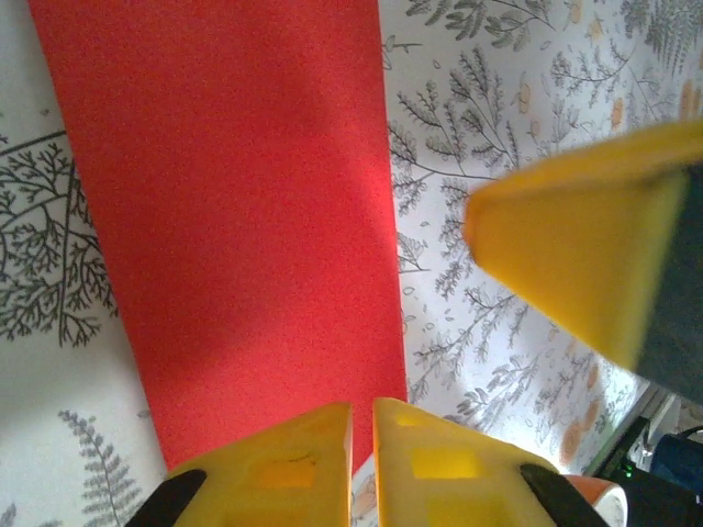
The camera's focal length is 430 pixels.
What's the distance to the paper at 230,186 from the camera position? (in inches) Roughly 4.5 in
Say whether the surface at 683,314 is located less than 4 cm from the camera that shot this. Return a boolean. False
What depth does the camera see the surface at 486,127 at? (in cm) Roughly 19.0 cm
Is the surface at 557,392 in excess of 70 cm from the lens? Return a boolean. False
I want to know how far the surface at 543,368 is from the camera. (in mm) Roughly 275 mm
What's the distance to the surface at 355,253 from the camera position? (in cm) Roughly 15.0 cm
